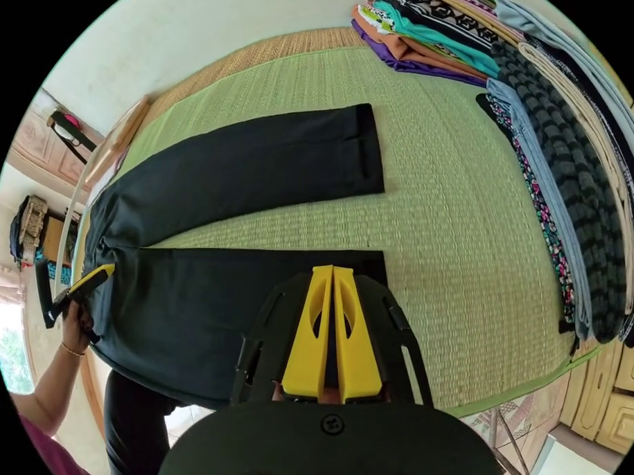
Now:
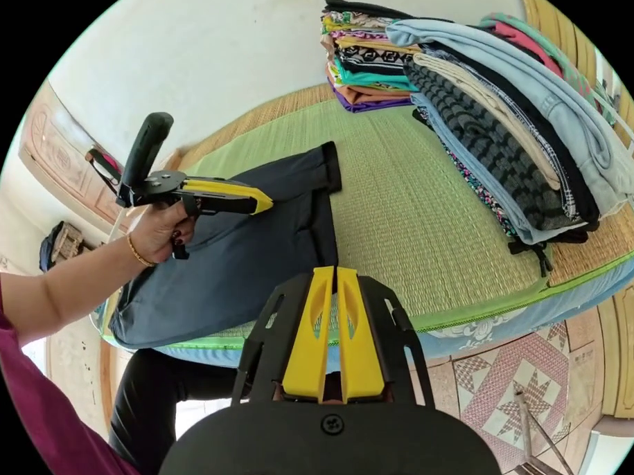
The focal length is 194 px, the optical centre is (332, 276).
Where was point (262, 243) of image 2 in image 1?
[263, 269]
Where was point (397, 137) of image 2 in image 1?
[464, 127]
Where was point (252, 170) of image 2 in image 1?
[241, 125]
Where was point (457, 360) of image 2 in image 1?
hidden
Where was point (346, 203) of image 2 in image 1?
[403, 225]
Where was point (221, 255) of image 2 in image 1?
[196, 274]
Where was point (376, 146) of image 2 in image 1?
[439, 132]
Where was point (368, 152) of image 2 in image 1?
[429, 139]
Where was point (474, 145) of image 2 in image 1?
[576, 203]
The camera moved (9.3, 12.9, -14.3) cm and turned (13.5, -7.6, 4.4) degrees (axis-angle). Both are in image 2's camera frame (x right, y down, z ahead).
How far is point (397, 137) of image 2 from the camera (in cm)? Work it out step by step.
Match in image 1: (464, 127)
Lens distortion: too large to triangulate
Depth by eye ≈ 42.2 cm
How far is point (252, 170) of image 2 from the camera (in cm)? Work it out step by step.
Match in image 1: (241, 125)
Lens distortion: too large to triangulate
Depth by eye ≈ 53.6 cm
